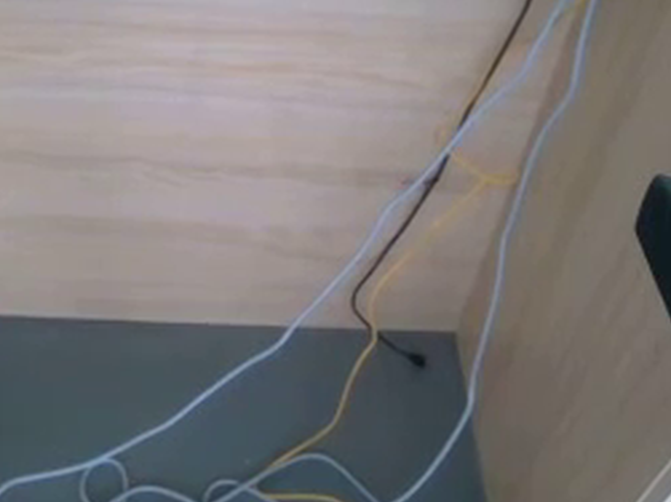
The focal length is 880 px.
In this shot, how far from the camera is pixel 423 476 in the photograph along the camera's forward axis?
1221mm

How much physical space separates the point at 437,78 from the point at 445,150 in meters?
0.107

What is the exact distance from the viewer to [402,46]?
1011mm

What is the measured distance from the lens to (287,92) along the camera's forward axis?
1047 mm

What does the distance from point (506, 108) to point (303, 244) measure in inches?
13.12

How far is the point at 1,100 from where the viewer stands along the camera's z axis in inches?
40.52

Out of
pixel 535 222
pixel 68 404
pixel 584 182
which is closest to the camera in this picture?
pixel 584 182

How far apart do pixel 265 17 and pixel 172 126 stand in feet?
0.627

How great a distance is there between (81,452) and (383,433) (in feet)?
1.347

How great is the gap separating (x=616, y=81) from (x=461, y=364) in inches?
21.85

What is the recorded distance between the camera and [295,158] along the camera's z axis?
112.3 centimetres

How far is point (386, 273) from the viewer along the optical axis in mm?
1287

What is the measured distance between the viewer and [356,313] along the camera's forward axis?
135.0 cm

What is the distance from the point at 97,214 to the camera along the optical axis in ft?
3.872

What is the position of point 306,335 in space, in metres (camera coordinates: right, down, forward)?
(-0.046, 0.126, 1.344)

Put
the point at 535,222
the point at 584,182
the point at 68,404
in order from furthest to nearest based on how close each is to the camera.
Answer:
the point at 68,404 > the point at 535,222 > the point at 584,182

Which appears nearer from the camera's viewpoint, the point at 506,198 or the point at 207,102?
the point at 207,102

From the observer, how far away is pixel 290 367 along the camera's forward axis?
1306 millimetres

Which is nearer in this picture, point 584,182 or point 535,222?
point 584,182

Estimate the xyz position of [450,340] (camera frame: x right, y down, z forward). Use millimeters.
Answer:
(167, 134, 1367)

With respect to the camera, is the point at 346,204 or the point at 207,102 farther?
the point at 346,204

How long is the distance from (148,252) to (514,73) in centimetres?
54.0

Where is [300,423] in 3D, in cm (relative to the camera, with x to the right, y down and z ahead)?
(-5.0, 23.9, 125.0)
